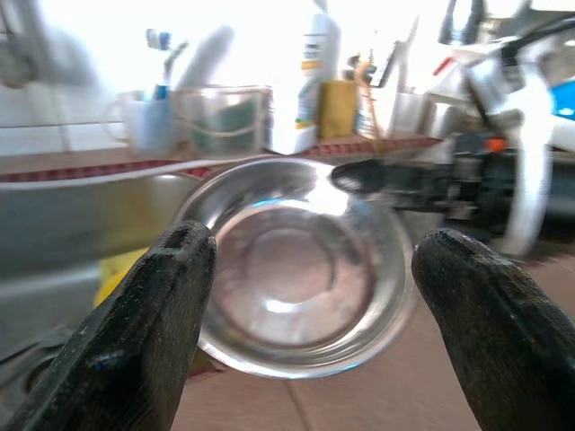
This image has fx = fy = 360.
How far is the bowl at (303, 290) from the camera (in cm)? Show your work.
Actual size ≈ 12.7 cm
Edge pixels: (280, 158), (319, 375)
Size in the image = sqrt((319 - 280)^2 + (375 - 158)^2) = 220 px
Depth = focal length * actual size / size in the image = 360 * 12.7 / 220 = 20.8 cm
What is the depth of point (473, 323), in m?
0.07
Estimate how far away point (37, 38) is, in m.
0.43
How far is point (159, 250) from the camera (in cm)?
7.8
